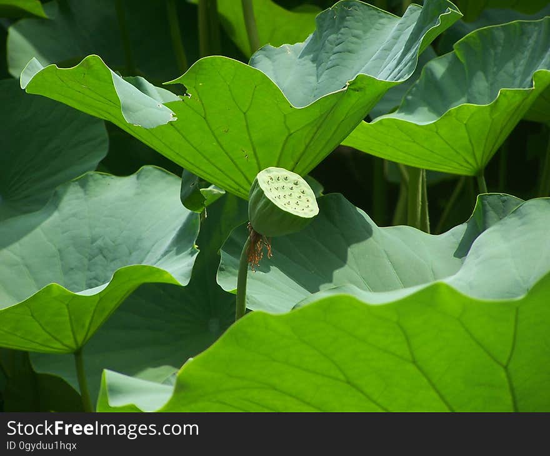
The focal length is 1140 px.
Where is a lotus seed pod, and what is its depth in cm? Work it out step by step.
Location: (280, 203)
Opposite edges: (250, 188), (312, 218)
Span in the image = √((312 − 250)² + (218 − 188)²) = 69 px
Actual span ≈ 8.8 cm
Distance = focal length × actual span ÷ span in the image = 1140 × 8.8 ÷ 69 = 145.4 cm
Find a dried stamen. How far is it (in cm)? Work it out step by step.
Location: (257, 247)
Opposite edges: (249, 222), (255, 270)
Span in the image = √((255 − 249)² + (270 − 222)²) = 48 px
Actual span ≈ 6.4 cm
Distance = focal length × actual span ÷ span in the image = 1140 × 6.4 ÷ 48 = 152.0 cm
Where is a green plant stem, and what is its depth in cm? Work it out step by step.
Location: (242, 282)
Opposite edges: (236, 320), (246, 238)
Span in the image = √((246 − 236)² + (320 − 238)²) = 83 px
Actual span ≈ 10.9 cm
Distance = focal length × actual span ÷ span in the image = 1140 × 10.9 ÷ 83 = 149.7 cm
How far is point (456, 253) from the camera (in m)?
1.67
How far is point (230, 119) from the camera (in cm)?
161.6
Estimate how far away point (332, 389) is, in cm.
127.0
